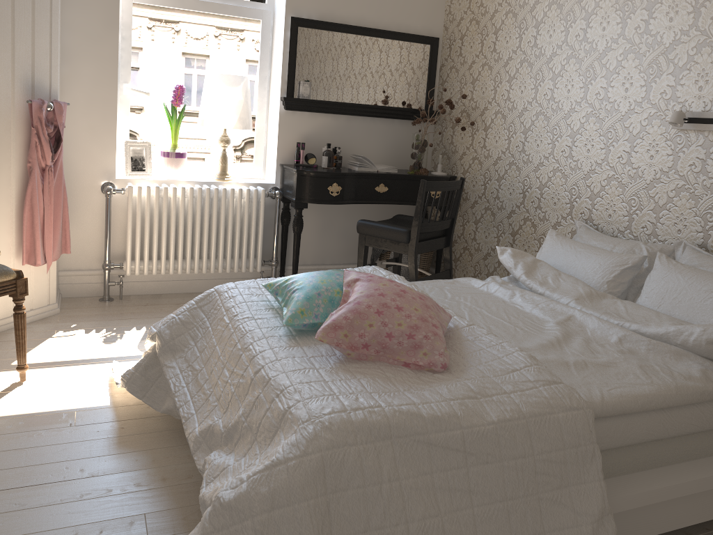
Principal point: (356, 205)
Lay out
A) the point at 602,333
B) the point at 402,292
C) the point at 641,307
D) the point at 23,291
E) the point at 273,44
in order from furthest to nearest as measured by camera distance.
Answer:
the point at 273,44 → the point at 23,291 → the point at 641,307 → the point at 602,333 → the point at 402,292

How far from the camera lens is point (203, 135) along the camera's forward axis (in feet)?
13.0

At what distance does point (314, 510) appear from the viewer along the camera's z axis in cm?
117

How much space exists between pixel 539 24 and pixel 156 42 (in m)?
2.25

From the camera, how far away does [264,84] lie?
13.3 ft

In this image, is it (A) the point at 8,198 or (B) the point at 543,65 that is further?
(B) the point at 543,65

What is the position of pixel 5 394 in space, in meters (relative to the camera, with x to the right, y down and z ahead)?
(-1.33, 0.72, 2.34)

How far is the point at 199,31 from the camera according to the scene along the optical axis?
3843 millimetres

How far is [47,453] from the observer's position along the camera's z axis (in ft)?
6.46

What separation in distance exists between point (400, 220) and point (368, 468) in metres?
2.43

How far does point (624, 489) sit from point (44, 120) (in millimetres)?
2819

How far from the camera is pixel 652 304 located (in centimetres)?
219

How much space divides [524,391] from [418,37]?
3.10 m

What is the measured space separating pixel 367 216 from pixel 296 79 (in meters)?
1.05

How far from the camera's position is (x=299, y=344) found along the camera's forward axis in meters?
1.72

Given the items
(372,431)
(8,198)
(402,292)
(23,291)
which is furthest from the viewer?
(8,198)

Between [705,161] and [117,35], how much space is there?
2.99 m

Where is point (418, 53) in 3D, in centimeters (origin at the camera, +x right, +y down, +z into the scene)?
(42, -103, 417)

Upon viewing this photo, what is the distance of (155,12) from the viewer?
3724 millimetres

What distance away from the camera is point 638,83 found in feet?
8.88

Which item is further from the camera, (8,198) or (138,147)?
(138,147)

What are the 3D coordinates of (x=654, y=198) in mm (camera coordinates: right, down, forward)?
(1273, -32, 2621)

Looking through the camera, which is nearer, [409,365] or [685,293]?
[409,365]
